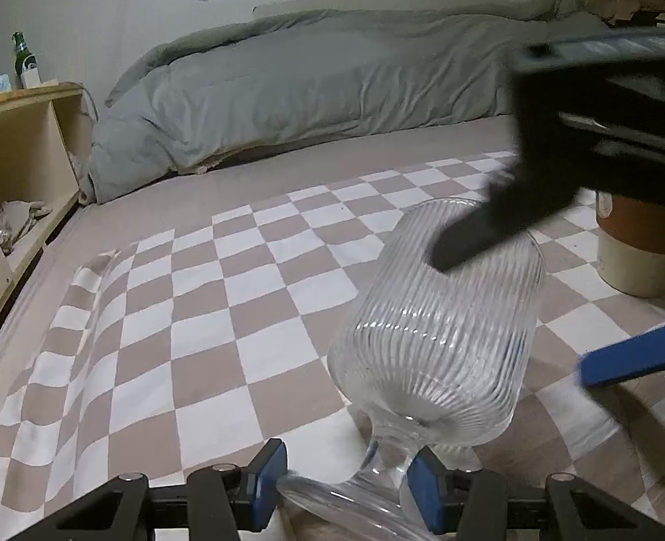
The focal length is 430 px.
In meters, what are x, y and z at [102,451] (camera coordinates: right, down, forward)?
(-0.121, 0.087, 0.183)

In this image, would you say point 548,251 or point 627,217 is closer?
point 627,217

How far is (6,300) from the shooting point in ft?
1.554

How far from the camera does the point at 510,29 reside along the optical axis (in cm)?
122.4

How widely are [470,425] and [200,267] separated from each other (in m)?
0.268

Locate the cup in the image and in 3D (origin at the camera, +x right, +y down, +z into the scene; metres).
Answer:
(439, 327), at (0.031, 0.016, 0.122)

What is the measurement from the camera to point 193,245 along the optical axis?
0.373m

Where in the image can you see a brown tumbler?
(639, 247)

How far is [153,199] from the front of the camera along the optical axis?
2.585ft

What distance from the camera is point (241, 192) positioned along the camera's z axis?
28.80 inches

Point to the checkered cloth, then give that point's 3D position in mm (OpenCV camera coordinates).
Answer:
(212, 332), at (-75, 36, 255)

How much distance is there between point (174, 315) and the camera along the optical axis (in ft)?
0.912

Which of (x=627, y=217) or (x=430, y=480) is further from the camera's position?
(x=627, y=217)

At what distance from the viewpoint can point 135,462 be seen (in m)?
0.174

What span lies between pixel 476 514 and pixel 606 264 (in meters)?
0.237

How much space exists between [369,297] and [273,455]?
0.190 feet

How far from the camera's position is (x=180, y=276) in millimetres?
326

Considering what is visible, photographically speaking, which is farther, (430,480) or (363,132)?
(363,132)

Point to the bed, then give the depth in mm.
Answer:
(292,86), 959 mm

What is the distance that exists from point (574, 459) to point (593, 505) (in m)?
0.100

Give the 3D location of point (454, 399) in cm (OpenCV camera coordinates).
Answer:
(3.6, 3.7, 11.7)
